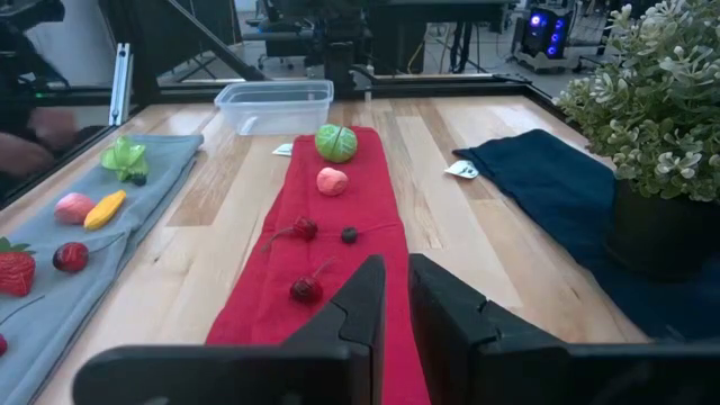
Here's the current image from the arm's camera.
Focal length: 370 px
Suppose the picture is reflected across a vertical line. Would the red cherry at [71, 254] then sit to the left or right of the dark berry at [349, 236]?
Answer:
Right
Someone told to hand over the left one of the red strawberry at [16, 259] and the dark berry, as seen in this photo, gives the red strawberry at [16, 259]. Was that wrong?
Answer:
No
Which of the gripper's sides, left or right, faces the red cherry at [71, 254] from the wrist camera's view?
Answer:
Left
